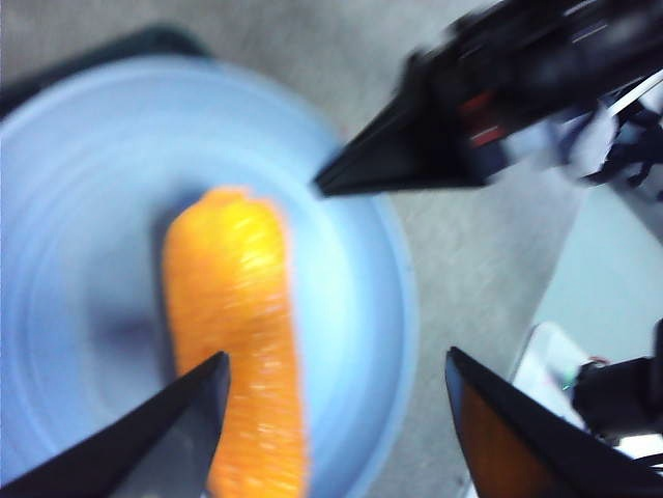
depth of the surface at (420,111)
Around 0.225 m.

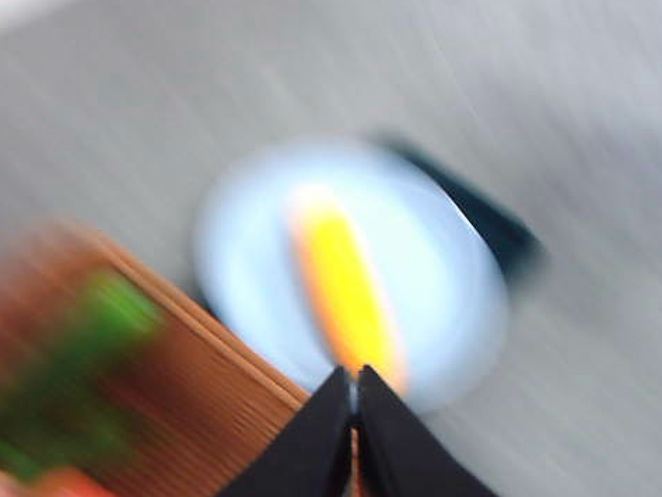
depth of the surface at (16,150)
Around 0.503 m.

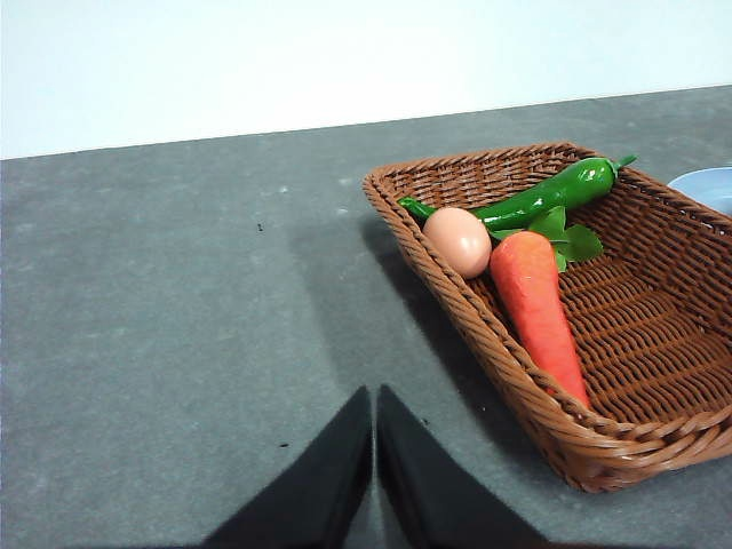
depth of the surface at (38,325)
Around 0.359 m.

